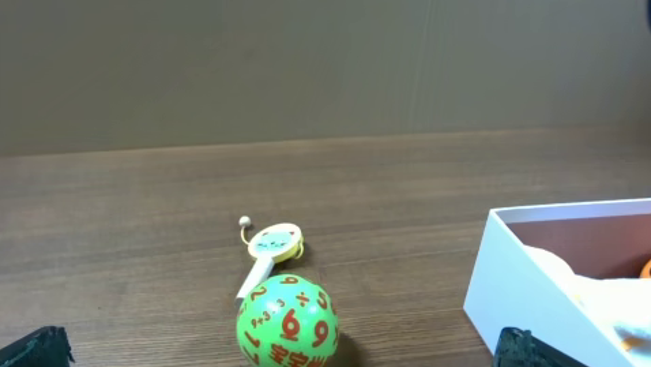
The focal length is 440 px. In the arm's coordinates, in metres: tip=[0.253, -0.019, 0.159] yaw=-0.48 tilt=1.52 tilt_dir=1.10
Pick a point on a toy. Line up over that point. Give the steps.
Toy: at (288, 314)
Going straight down, the gripper lands: below the image
Offset right in the image ≈ 0.001 m
Offset up in the image ≈ 0.124 m
Image right, in the arm's axes = (cos(yaw), sin(yaw)) = (cos(-0.48), sin(-0.48)) = (0.887, -0.462)
Image up, in the arm's axes = (-sin(yaw), cos(yaw)) = (0.462, 0.887)
Move = offset right · image right + offset up · image up = 0.001 · (0.887, -0.462) + 0.124 · (0.462, 0.887) = (0.058, 0.110) m
New position = tip + move = (0.253, -0.019) + (0.058, 0.110) = (0.311, 0.091) m
Length of the move = √(0.058² + 0.110²) = 0.124 m
Lined up before moving (within 0.02 m)? 0.124 ≥ 0.02, so no
